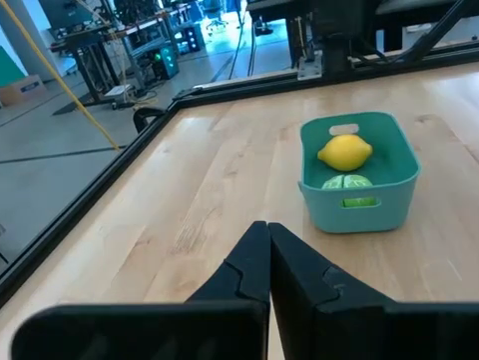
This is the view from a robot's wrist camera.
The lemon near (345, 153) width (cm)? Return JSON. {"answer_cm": 4.4}
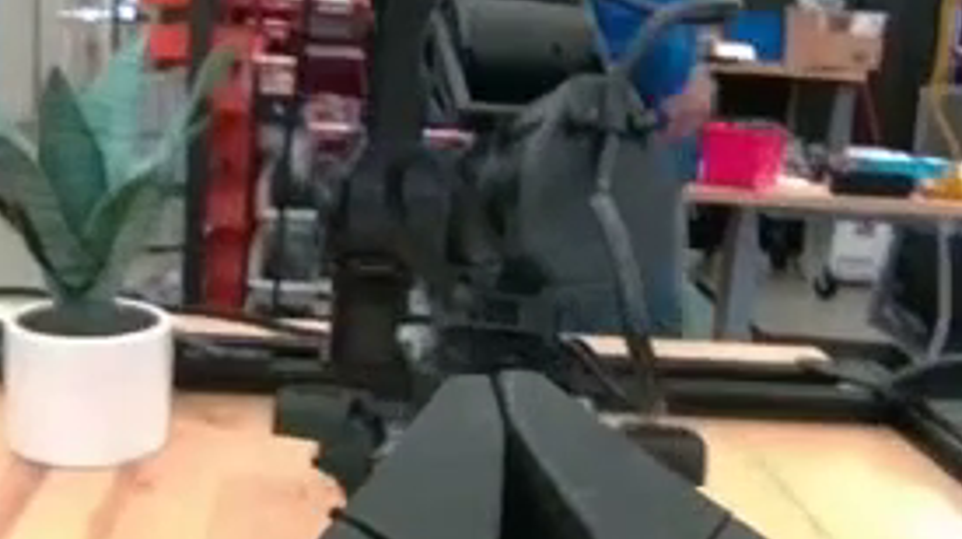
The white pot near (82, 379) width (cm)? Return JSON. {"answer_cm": 9.2}
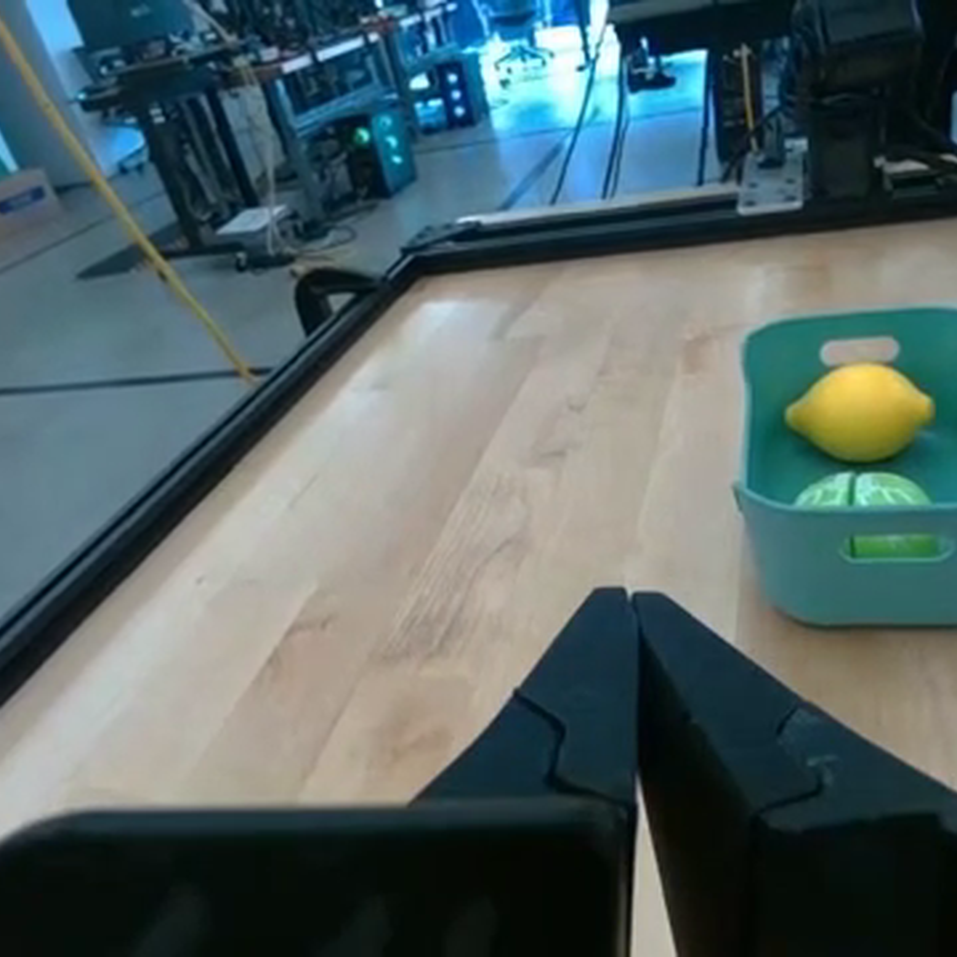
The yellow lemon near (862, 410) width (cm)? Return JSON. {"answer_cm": 4.5}
